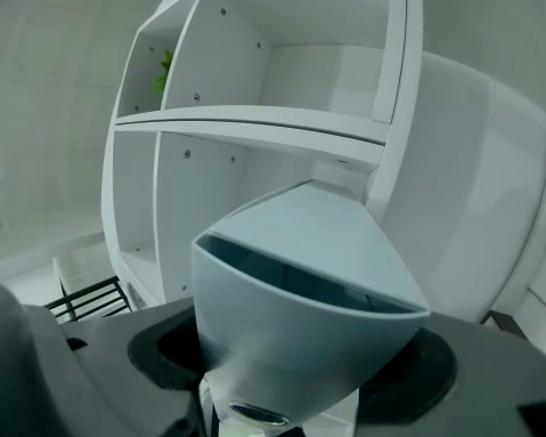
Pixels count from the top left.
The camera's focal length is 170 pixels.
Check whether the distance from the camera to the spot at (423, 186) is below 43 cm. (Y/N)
Y
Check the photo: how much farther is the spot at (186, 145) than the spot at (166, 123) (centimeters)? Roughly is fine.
Around 5 cm, I think.
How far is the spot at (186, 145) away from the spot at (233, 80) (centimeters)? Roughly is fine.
Somewhere around 18 cm.
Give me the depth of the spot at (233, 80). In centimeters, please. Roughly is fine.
31 cm or so.
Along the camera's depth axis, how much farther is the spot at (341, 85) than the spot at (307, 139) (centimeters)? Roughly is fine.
Estimated 16 cm.
